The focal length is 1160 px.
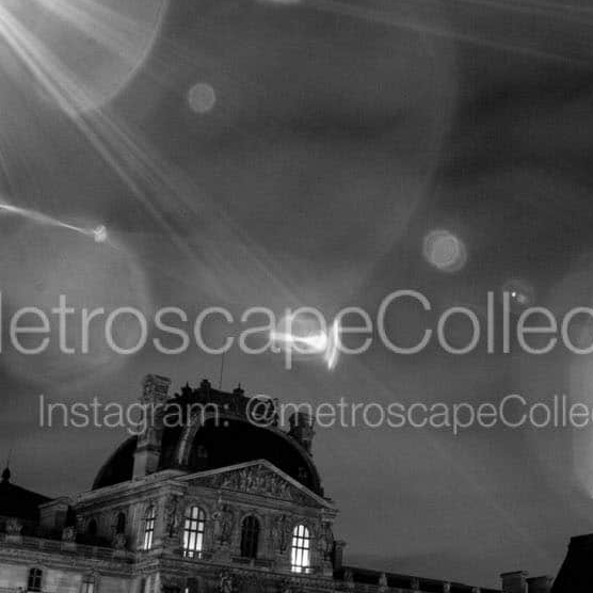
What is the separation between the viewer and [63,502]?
63328 mm

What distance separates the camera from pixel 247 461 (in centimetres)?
5978

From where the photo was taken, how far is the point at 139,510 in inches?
2304

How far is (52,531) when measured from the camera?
5768 centimetres

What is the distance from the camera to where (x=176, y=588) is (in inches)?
2173

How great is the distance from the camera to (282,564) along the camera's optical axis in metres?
59.5

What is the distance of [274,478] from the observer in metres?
60.4

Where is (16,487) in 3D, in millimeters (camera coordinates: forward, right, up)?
(73291, -17577, -12142)

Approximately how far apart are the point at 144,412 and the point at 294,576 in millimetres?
11573

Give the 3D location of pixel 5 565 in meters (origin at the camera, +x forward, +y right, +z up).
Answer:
(53.11, -13.29, -12.40)

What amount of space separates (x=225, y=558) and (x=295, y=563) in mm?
4984

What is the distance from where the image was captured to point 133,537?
191ft

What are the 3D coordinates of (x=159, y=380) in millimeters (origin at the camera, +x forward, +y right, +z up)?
(61090, -7153, -4470)

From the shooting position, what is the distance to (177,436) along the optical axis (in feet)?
203
